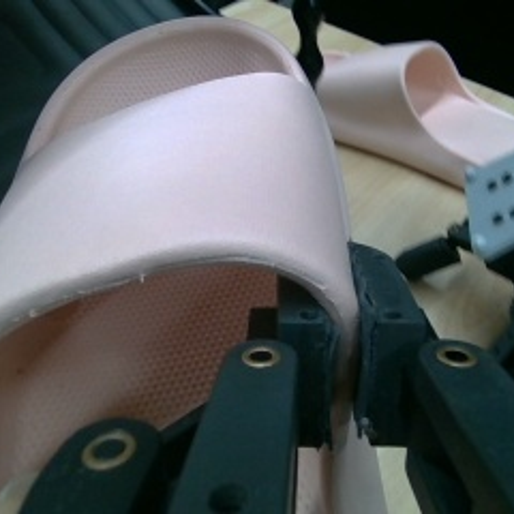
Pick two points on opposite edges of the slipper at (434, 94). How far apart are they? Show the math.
Actual span ≈ 9.9 cm
Edge pixels: (409, 163), (449, 57)
Apparent span = √((449 - 409)² + (163 - 57)²) = 113 px
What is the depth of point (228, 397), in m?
0.062
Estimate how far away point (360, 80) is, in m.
0.382
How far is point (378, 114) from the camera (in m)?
0.386
